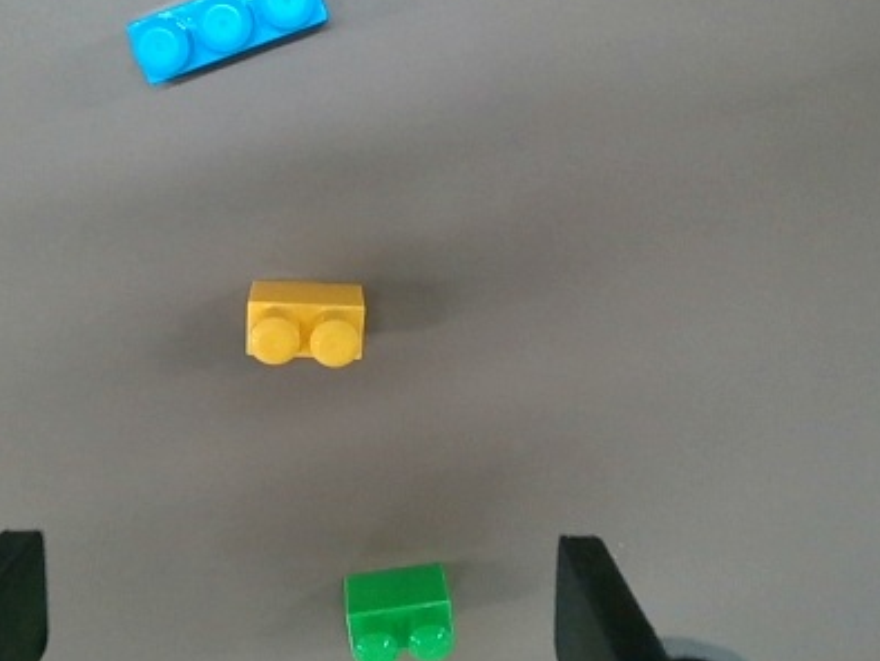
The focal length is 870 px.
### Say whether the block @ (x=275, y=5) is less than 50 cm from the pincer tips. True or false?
True.

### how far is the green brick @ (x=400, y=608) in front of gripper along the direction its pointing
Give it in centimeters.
33.1 cm.

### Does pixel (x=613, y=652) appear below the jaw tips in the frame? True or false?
True.

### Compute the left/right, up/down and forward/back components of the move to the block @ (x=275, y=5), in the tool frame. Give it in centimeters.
Left by 2.9 cm, then up by 14.4 cm, then forward by 25.4 cm.

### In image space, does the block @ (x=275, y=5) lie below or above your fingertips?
Above.

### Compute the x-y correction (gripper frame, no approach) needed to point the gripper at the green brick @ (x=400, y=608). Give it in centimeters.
Right by 3.4 cm, then down by 19.4 cm.

